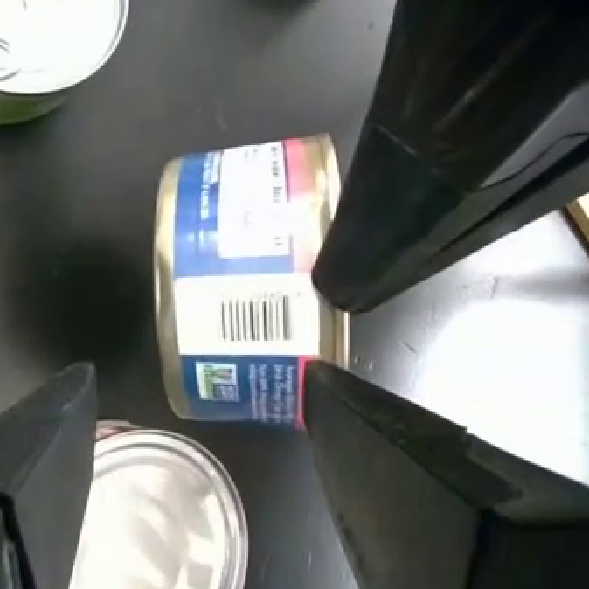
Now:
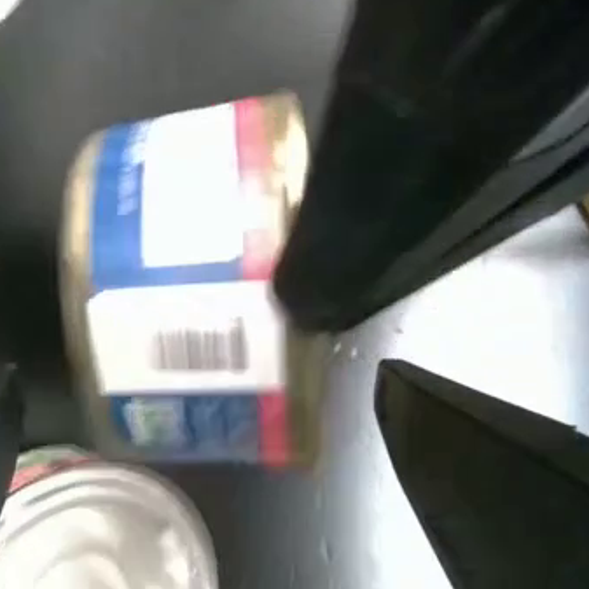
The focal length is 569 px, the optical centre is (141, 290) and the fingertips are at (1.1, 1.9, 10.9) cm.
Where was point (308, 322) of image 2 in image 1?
[339, 304]
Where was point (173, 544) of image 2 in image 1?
[210, 499]
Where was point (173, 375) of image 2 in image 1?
[234, 343]
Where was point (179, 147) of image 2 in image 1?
[245, 172]
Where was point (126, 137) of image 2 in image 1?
[204, 163]
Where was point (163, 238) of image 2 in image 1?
[234, 238]
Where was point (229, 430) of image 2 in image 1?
[272, 390]
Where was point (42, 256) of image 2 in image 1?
[113, 262]
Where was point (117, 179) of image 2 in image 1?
[200, 193]
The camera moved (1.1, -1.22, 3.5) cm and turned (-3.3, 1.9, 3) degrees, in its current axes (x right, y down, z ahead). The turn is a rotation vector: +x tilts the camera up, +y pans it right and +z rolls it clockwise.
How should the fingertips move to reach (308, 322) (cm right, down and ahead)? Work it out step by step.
In image 1: (339, 304)
Lens distortion: small
With the camera's turn undone = (339, 304) rotated by (3.3, -1.9, -3) degrees = (318, 261)
Shift in y = 261 - 322 = -61 px
Pixels from centre = 261 - 290 = -29 px
Depth = (focal length * move down - pixels from centre * move ahead) / shift = (569 * (-1.22) - (-29) * 3.5) / (-61) = (-694.18 - (-101.5)) / (-61) = -592.68 / (-61) = 9.7 cm
Right of the camera = (x - centre x) * depth / focal length = (308 - 141) * 9.7 / 569 = 2.8 cm
Down from the camera = (y - centre y) * depth / focal length = (322 - 290) * 9.7 / 569 = 0.5 cm
From the fingertips = (right, down, depth) - fingertips = (2.8, 0.5, 9.7) - (1.1, 1.9, 10.9) = (1.7, -1.4, -1.2) cm
Between the fingers? maybe
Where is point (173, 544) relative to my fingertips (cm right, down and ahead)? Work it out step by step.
In image 1: (210, 499)
Lens distortion: small
With the camera's turn undone = (210, 499) rotated by (3.3, -1.9, -3) degrees = (200, 459)
Shift in y = 459 - 544 = -85 px
Pixels from centre = 459 - 290 = 169 px
Depth = (focal length * move down - pixels from centre * move ahead) / shift = (569 * (-1.22) - 169 * 3.5) / (-85) = (-694.18 - 591.5) / (-85) = -1285.68 / (-85) = 15.1 cm
Right of the camera = (x - centre x) * depth / focal length = (173 - 141) * 15.1 / 569 = 0.8 cm
Down from the camera = (y - centre y) * depth / focal length = (544 - 290) * 15.1 / 569 = 6.7 cm
From the fingertips = (right, down, depth) - fingertips = (0.8, 6.7, 15.1) - (1.1, 1.9, 10.9) = (-0.3, 4.8, 4.2) cm
Between the fingers? no
